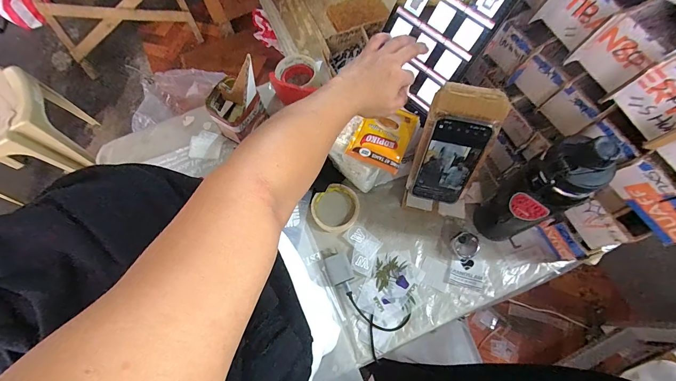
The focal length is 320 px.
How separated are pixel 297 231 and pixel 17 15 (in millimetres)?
2586

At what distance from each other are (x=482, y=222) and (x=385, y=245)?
0.18 m

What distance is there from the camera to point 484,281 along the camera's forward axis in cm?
57.4

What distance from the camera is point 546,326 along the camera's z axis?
1.24 meters

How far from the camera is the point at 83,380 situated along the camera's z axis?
0.13m

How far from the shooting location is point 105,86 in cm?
186.6

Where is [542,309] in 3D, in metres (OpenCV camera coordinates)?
(0.796, 0.462, 1.245)

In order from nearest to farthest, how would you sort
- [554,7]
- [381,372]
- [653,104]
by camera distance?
[653,104]
[554,7]
[381,372]

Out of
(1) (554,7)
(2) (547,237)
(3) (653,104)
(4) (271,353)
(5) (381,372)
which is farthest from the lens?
(5) (381,372)

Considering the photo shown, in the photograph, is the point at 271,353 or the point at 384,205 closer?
the point at 271,353

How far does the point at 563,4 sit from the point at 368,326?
551 millimetres

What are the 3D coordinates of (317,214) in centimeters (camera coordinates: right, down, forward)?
(-4.0, 4.7, 62.3)

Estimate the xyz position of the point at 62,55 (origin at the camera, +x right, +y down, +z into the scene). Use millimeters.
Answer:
(-1713, -841, 1991)

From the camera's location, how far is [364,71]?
0.45 meters

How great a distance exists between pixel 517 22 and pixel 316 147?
0.39 meters

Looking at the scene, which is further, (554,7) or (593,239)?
(593,239)

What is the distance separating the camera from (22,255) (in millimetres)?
322

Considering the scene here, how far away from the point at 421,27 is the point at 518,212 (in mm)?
328

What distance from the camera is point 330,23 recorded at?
84.9 centimetres

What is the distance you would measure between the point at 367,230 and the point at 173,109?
798 mm

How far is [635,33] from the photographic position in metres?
0.36

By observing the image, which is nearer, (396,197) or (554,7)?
(554,7)

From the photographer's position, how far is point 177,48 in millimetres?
2016
